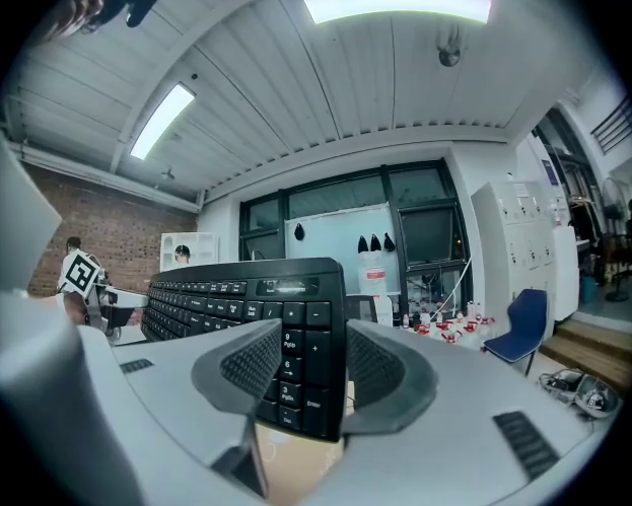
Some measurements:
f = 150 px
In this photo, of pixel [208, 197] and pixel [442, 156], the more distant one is pixel [208, 197].
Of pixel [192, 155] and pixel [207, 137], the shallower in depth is pixel [207, 137].
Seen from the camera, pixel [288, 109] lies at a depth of 1.27 m.
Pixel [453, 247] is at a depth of 1.67 m.
